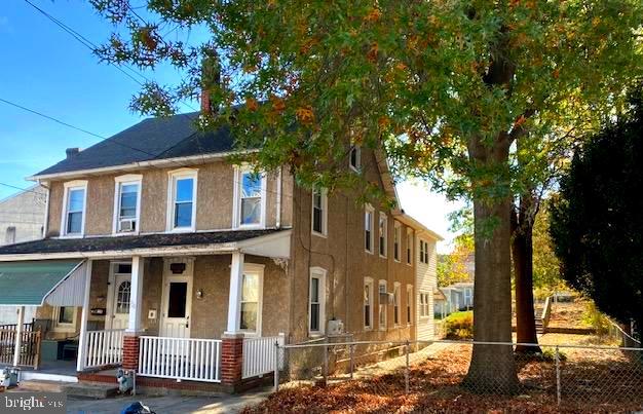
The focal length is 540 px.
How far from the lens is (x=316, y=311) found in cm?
1558

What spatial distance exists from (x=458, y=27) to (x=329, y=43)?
1.67 metres

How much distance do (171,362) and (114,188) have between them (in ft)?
20.4

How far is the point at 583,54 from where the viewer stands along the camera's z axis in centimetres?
980

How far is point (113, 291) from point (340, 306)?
6897mm

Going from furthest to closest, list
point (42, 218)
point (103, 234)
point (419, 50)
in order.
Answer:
point (42, 218) → point (103, 234) → point (419, 50)

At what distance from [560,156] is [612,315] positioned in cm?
529

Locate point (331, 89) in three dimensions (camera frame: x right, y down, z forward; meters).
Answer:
(0.13, -1.60, 7.39)

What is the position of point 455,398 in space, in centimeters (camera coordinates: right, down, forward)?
(255, 363, 1030)

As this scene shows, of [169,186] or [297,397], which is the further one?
[169,186]

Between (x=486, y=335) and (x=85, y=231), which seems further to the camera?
(x=85, y=231)

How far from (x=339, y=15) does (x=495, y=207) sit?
5.37 meters

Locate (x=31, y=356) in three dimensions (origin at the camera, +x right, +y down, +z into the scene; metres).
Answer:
(-7.71, 3.99, 14.41)

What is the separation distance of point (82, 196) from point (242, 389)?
872cm

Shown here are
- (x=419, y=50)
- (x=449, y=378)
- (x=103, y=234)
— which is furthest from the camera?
(x=103, y=234)

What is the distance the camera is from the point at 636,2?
8.93 meters

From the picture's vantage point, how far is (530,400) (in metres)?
10.2

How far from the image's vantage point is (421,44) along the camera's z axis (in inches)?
291

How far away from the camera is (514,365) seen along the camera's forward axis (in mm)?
11367

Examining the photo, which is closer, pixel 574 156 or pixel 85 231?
pixel 574 156

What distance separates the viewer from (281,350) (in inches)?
532

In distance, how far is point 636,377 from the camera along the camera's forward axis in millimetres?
13672

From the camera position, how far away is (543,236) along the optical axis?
85.9 ft
